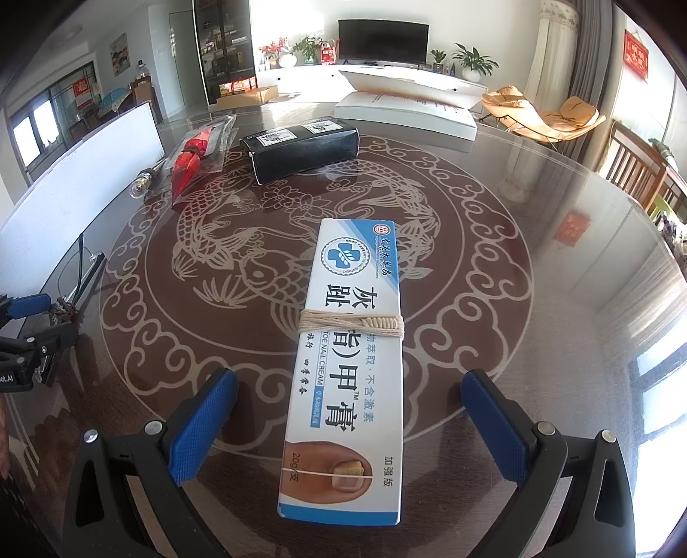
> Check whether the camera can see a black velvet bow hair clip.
No.
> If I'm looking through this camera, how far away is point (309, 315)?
About 10.7 cm.
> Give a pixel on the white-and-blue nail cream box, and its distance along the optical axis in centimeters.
(348, 369), 9.6 cm
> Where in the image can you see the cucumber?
This photo doesn't show any cucumber.
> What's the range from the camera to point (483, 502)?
Roughly 7.8 cm from the viewpoint.
